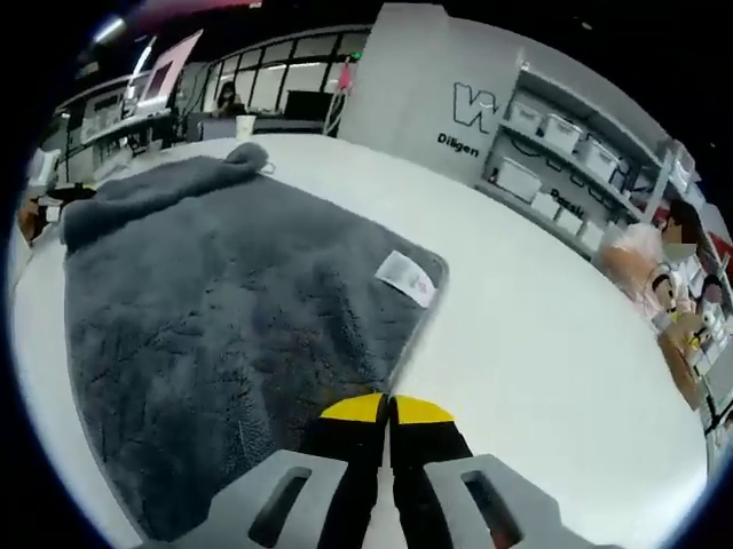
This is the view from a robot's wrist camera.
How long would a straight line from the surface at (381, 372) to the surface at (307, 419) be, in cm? That's roughly 4.9 centimeters.
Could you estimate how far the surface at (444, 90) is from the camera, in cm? 184.9 centimeters from the camera.
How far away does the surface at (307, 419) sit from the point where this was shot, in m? Its depth is about 0.097 meters.
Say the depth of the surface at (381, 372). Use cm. About 12.9 centimeters from the camera.
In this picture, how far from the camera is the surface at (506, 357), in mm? Estimated at 173 millimeters.
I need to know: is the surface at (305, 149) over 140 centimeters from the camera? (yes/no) no
